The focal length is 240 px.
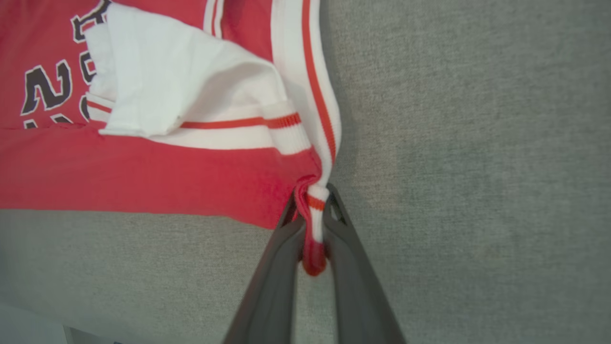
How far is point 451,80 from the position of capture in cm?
10.5

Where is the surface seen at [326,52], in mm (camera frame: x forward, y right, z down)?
(119, 12, -60)

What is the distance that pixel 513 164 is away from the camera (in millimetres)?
101

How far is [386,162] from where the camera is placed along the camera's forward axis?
0.378 ft

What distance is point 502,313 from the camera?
10.8 centimetres

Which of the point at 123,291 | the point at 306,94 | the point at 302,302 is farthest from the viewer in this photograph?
the point at 123,291

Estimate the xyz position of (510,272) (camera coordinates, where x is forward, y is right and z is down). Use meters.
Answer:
(0.105, 0.096, 0.047)

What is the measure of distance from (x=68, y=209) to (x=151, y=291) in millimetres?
95

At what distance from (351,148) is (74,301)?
29.8cm

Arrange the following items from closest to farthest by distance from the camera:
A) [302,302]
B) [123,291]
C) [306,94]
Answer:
[306,94], [302,302], [123,291]

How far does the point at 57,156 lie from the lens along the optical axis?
165mm

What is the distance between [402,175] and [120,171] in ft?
0.568

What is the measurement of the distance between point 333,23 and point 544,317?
0.569ft

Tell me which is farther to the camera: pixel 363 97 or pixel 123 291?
pixel 123 291

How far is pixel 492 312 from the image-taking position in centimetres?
10.9

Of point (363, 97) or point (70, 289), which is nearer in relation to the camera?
point (363, 97)

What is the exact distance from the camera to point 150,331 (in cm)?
18.8

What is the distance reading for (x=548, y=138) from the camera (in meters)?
0.096

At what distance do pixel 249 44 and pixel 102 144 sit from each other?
12.2 centimetres

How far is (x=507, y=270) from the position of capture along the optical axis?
10.6cm

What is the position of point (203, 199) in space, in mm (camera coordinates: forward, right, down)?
(141, -60, 17)

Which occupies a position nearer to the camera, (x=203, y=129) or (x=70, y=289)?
(x=203, y=129)

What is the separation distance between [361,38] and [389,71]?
2.1 cm
